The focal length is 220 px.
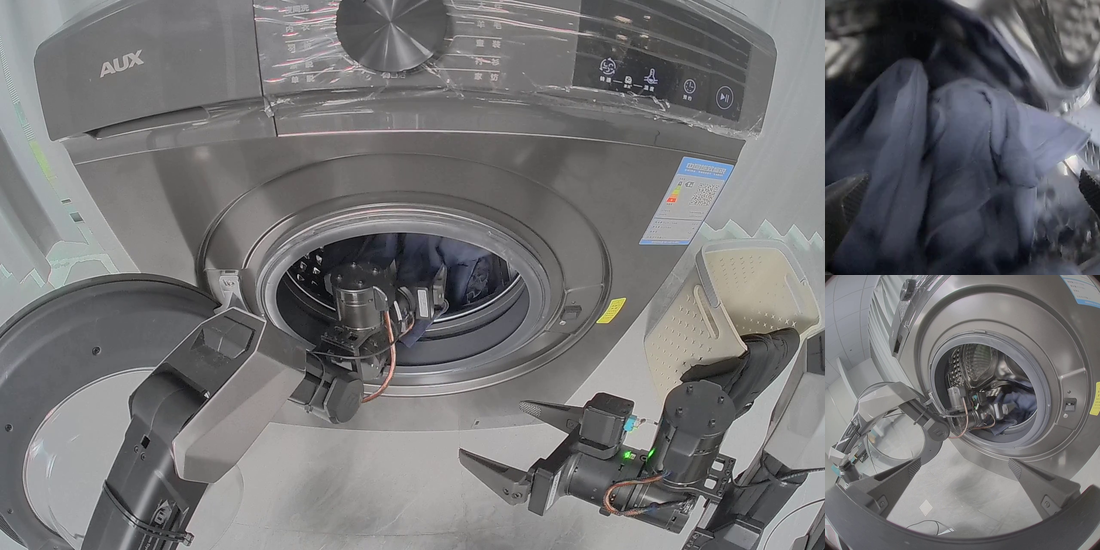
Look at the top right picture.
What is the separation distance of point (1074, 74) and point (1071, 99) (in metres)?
0.034

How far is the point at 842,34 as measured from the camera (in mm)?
180

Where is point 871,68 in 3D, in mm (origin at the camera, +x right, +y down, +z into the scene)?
(-92, -64, 204)

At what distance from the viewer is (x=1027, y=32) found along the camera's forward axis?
20.2 centimetres

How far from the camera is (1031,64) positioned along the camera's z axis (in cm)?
23.3

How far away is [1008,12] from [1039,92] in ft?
0.390

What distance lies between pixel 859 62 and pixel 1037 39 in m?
0.189

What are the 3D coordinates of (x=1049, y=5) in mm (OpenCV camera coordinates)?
(95, -136, 194)

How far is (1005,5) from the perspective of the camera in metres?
0.175

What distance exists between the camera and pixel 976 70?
0.221 metres

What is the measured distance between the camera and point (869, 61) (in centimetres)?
20.0

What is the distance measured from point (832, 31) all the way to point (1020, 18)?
0.186 metres

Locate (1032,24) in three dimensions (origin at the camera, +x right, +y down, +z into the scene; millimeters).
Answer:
(73, -112, 197)

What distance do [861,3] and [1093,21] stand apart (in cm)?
28.9

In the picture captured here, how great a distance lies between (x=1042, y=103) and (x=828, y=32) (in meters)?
0.264

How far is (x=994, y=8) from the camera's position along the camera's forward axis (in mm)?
177

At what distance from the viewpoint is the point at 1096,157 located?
21.8cm

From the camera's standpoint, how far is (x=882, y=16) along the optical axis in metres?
0.173
